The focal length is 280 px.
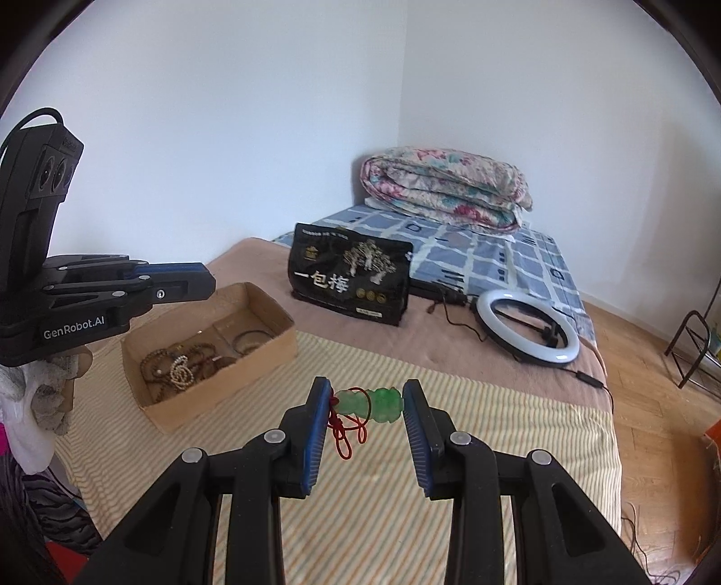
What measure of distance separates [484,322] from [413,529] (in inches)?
15.16

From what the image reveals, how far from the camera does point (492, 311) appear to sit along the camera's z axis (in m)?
0.498

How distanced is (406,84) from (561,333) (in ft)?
5.114

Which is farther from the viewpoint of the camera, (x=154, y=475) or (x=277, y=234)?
(x=277, y=234)

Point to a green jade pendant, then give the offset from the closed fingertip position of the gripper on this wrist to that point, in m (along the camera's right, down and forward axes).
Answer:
[374, 403], offset (0.004, 0.004, -0.010)

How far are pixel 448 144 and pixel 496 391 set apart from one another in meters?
1.448

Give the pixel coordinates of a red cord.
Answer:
(341, 430)

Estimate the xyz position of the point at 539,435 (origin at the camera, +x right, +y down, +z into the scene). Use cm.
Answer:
(25.2, 17.6, 30.8)

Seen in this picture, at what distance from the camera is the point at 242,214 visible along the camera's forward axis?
71.3 cm

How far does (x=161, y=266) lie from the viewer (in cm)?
13.7

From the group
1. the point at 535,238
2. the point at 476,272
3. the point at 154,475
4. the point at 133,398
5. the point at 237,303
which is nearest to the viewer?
the point at 154,475

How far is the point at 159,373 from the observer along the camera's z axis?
13.47 inches

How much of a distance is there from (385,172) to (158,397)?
1167 mm

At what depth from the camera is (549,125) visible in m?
0.971

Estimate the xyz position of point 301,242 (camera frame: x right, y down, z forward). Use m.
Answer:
(-0.118, -0.135, 0.515)

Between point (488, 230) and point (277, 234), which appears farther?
point (488, 230)

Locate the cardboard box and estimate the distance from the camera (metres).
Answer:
(271, 360), 0.379 metres

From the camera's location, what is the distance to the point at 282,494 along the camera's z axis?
65 millimetres

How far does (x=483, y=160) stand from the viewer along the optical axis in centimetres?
92.8

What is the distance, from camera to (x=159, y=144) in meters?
0.396
